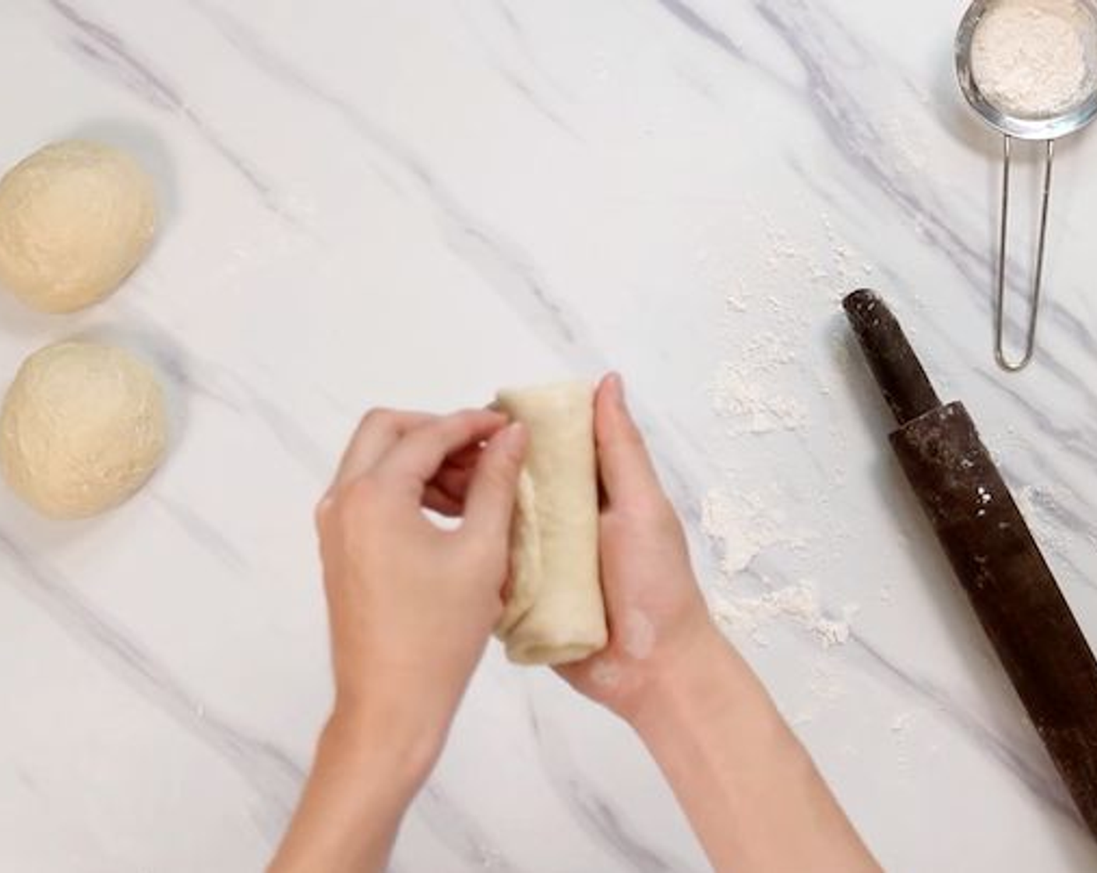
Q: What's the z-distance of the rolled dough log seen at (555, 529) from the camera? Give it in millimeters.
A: It's 944 mm away.
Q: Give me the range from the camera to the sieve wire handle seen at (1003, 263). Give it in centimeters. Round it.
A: That's 115 cm.
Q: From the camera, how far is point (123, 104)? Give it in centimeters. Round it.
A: About 115 cm.
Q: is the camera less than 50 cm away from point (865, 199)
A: Nope.
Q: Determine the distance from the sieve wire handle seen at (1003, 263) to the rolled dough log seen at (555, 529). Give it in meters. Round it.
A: roughly 0.32 m
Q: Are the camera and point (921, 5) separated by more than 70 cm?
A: Yep.
